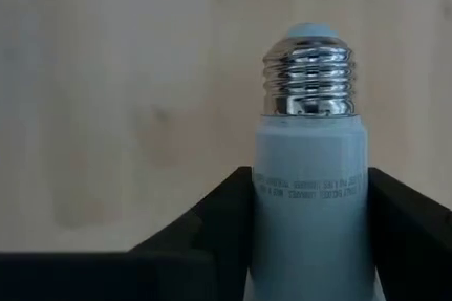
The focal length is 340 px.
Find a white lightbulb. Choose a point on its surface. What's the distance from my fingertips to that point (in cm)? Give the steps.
Where the fingertips would meet: at (308, 177), depth ≈ 10.9 cm
White lightbulb: at (311, 269), depth ≈ 8.4 cm
Forward = object depth − fingertip depth = 8.4 − 10.9 = -2.5 cm
Right of the fingertips ≈ -0.2 cm
Down from the fingertips ≈ 1.9 cm
Total distance = √(forward² + right² + down²) = √((-2.5)² + (-0.2)² + 1.9²) = 3.1 cm
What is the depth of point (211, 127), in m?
0.200
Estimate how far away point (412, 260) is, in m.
0.071
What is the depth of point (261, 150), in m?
0.092
